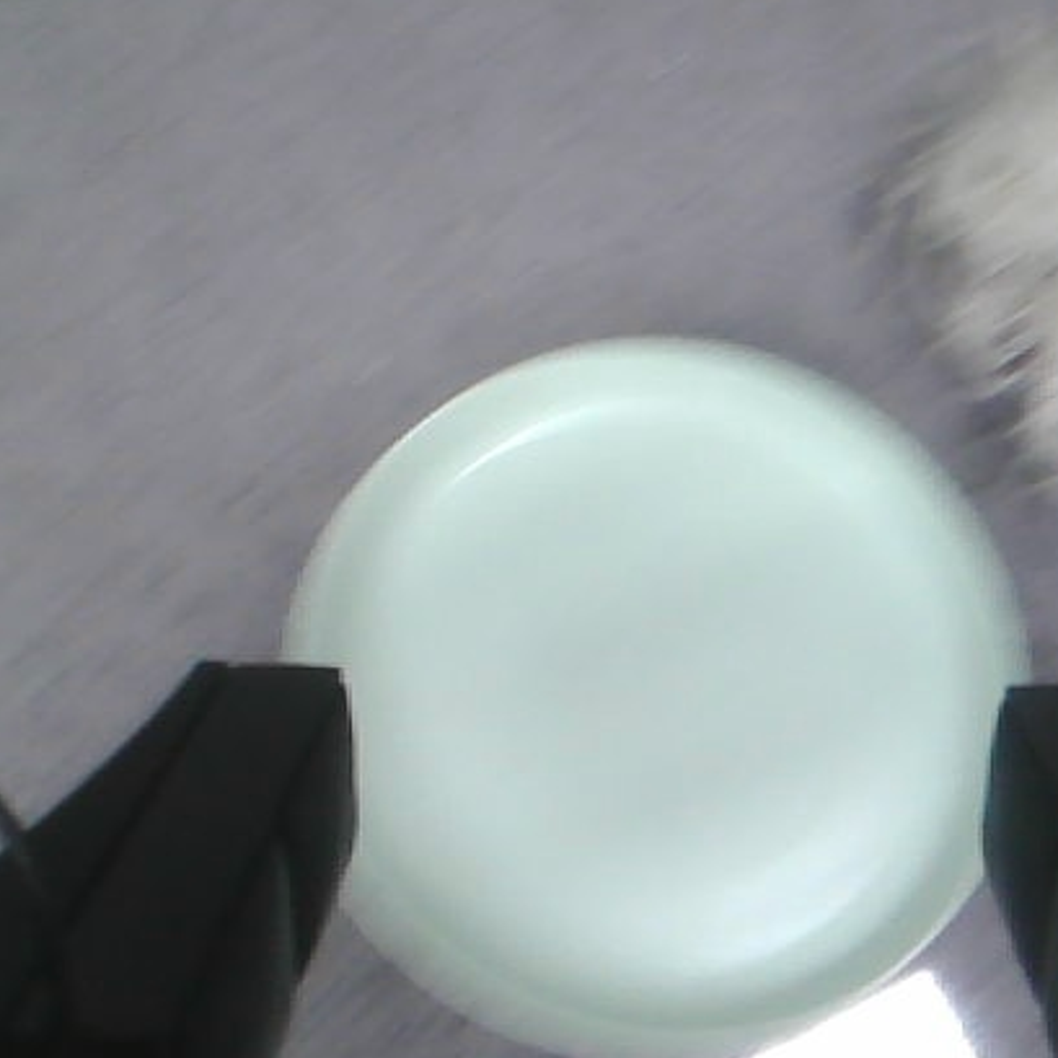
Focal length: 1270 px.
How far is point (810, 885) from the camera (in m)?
0.33
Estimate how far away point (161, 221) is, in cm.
37.8
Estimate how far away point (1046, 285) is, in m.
0.36
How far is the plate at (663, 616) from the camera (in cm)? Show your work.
Actual size: about 18.3 cm
Edges: (580, 346), (751, 1042)
Size in the image = sqrt((751 - 580)^2 + (1042 - 346)^2) = 717 px
Distance from the camera = focal length * actual size / size in the image = 1270 * 18.3 / 717 = 32.4 cm
